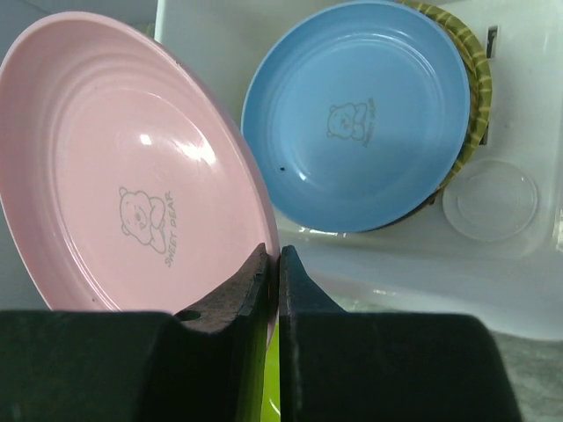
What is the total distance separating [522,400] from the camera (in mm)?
298

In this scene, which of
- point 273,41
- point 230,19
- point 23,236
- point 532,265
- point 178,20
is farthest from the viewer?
point 273,41

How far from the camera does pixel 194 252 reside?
7.03 inches

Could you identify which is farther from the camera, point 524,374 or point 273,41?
point 273,41

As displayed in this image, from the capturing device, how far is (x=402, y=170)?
289 mm

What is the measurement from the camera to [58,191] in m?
0.219

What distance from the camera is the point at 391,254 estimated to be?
331 millimetres

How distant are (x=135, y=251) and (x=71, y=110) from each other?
0.281 ft

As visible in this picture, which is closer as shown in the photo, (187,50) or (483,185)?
(483,185)

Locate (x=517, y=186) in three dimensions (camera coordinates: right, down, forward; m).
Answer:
(0.194, -0.019, 0.289)

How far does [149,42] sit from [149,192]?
3.20 inches

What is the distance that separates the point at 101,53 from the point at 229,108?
0.792 ft

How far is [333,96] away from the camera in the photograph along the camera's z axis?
12.79 inches

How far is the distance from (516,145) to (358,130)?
0.437 feet

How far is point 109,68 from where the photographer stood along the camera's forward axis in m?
0.163

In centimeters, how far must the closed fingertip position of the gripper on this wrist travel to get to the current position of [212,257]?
4.1

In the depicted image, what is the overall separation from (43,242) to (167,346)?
0.244 m

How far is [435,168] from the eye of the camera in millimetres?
266

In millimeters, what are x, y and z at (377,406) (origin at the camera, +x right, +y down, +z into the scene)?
(8, 17, 29)

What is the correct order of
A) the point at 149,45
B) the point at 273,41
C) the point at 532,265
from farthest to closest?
1. the point at 273,41
2. the point at 532,265
3. the point at 149,45

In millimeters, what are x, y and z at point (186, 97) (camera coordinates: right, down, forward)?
(-43, -48, 146)

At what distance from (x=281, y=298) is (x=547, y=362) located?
317mm

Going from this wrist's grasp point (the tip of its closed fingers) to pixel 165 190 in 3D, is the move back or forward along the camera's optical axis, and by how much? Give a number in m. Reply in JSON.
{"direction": "forward", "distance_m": 0.028}

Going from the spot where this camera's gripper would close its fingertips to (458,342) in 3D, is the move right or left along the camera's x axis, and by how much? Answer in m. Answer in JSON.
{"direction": "right", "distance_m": 0.021}

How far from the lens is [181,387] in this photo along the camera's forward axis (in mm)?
40

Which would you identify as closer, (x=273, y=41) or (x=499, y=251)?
(x=499, y=251)

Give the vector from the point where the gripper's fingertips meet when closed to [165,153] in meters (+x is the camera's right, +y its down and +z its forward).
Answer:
(-0.055, -0.046, 0.020)
